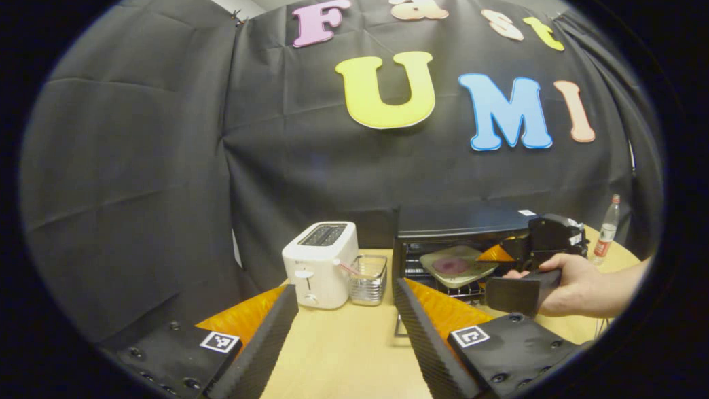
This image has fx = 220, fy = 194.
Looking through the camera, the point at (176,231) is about 52.3 centimeters away.
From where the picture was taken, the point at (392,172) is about 72.0 centimeters away.
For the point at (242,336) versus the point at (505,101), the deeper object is the point at (505,101).
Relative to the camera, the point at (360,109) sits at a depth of 69.3 centimeters.
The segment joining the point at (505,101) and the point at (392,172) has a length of 55.3 centimeters.
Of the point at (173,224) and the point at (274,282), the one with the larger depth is the point at (274,282).
